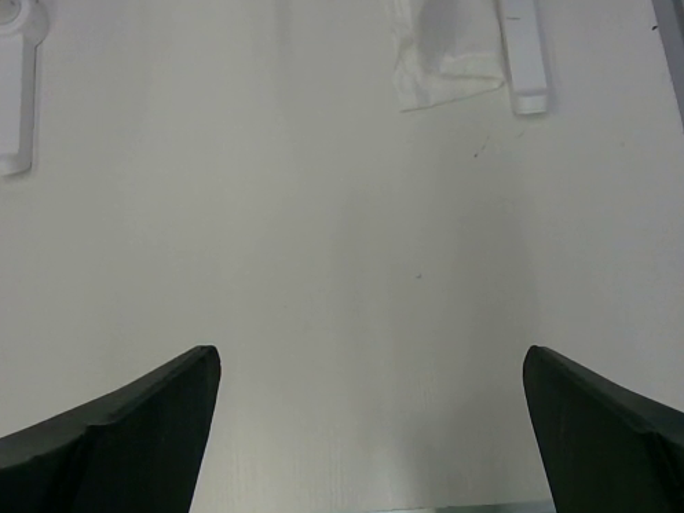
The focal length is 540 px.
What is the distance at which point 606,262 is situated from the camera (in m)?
0.433

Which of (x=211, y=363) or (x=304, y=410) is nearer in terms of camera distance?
(x=211, y=363)

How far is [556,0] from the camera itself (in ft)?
1.671

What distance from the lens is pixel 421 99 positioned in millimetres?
503

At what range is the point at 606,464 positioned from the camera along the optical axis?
0.093m

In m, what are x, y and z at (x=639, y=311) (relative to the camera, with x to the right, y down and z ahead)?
(0.240, 0.044, 0.417)

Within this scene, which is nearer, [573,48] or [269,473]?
[269,473]

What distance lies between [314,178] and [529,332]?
23.5 cm

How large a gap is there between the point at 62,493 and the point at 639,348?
43.4cm

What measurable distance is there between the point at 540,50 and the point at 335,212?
0.232 meters

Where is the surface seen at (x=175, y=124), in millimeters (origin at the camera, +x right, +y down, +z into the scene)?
(-164, -130, 550)

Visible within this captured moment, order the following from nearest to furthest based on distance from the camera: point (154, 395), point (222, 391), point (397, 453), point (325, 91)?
point (154, 395) < point (397, 453) < point (222, 391) < point (325, 91)

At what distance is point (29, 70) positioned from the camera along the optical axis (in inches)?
23.38

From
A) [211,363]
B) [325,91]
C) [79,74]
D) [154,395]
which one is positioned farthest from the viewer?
[79,74]

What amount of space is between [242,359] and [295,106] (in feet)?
0.802

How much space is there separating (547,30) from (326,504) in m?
0.464

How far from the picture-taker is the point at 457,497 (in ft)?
1.326

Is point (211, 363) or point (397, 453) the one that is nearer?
point (211, 363)

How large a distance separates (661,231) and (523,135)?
142 mm

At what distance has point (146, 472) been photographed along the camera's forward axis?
4.07 inches

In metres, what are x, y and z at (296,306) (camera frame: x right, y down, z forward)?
(-0.039, 0.044, 0.473)

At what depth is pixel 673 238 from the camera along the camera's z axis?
427 mm

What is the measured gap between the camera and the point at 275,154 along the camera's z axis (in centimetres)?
51.9
